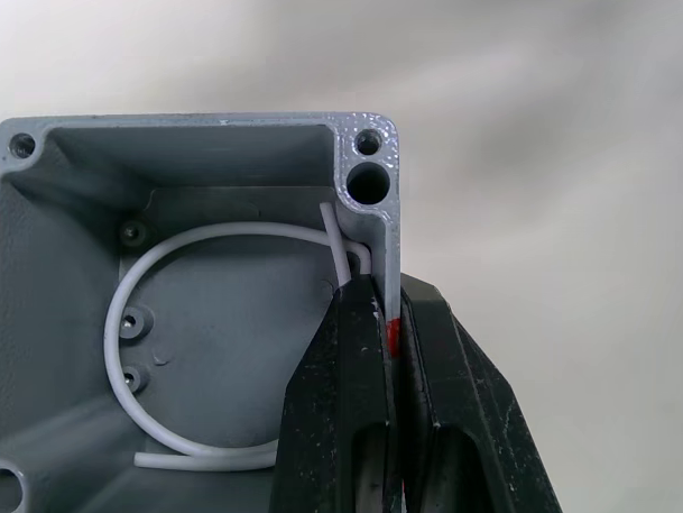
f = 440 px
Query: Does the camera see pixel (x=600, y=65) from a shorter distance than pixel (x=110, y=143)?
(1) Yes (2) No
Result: (2)
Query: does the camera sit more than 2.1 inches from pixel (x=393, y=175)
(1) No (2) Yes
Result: (2)
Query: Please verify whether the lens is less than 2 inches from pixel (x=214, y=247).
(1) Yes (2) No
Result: (2)
